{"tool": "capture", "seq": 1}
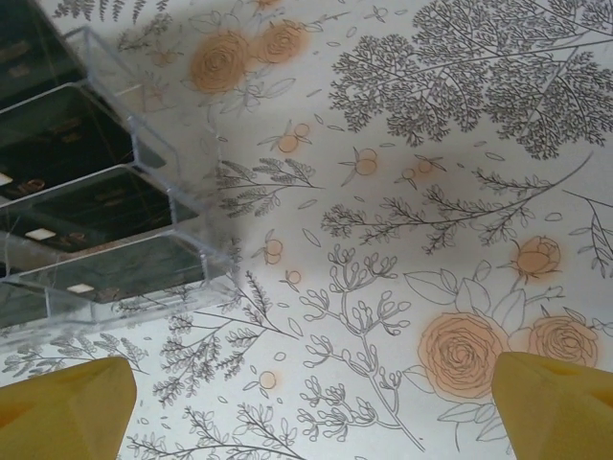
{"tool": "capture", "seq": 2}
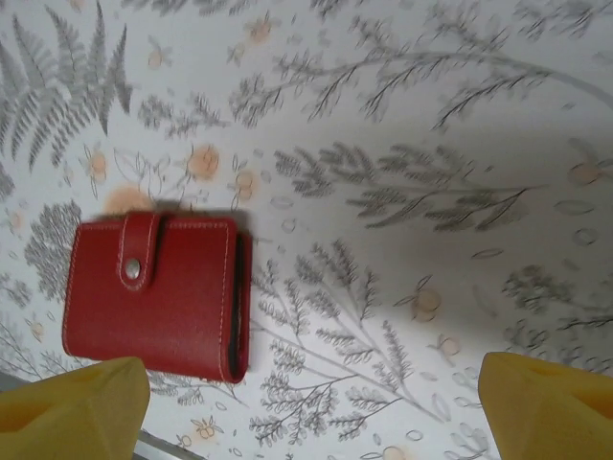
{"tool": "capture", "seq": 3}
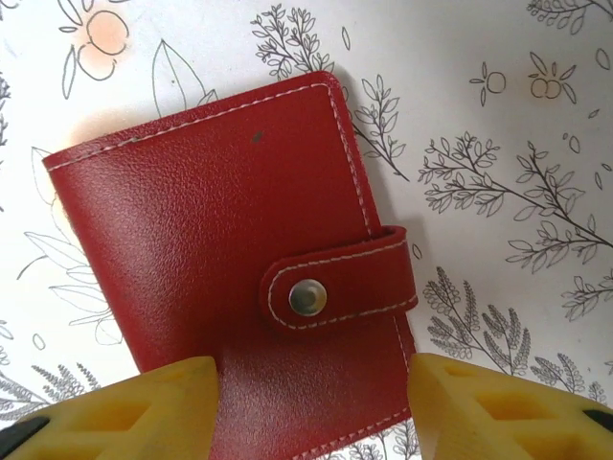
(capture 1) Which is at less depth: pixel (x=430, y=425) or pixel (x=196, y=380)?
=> Pixel (x=430, y=425), by the look of it.
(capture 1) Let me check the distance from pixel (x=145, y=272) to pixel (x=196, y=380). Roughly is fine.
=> Best guess: 3 inches.
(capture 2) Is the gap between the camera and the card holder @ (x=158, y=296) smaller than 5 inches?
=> no
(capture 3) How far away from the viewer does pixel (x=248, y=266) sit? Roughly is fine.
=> 4 inches from the camera.
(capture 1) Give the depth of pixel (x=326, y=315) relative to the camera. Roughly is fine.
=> The camera is 8 inches from pixel (x=326, y=315).
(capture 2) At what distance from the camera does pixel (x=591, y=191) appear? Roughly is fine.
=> Pixel (x=591, y=191) sits about 5 inches away.
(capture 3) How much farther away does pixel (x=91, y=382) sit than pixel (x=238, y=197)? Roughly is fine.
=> Just about 1 inch.
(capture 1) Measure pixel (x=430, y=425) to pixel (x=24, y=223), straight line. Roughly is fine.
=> ~8 inches
